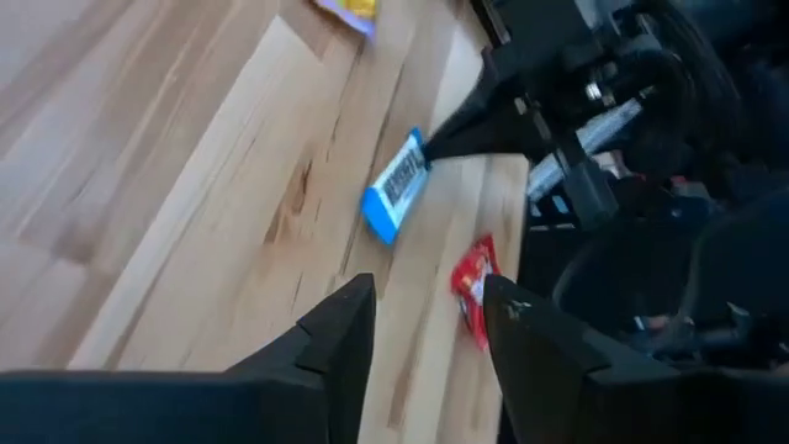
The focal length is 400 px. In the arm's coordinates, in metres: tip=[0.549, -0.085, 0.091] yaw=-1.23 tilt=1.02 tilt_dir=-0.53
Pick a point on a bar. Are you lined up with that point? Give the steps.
Bar: pixel (395, 186)
Where the gripper would land if lowered straight down: (241, 304)
Gap right in the image ≈ 0.091 m
Gap up in the image ≈ 0.075 m
Image right, in the arm's axes = (cos(yaw), sin(yaw)) = (cos(-1.23), sin(-1.23)) = (0.334, -0.942)
Image up, in the arm's axes = (-sin(yaw), cos(yaw)) = (0.942, 0.334)
Move = gap right · image right + gap up · image up = 0.091 · (0.334, -0.942) + 0.075 · (0.942, 0.334) = (0.101, -0.061) m
Target = tip + move = (0.549, -0.085) + (0.101, -0.061) = (0.650, -0.146) m
Length of the move = √(0.101² + (-0.061)²) = 0.118 m
Lined up (within 0.02 m)? 0.118 ≥ 0.02, so no
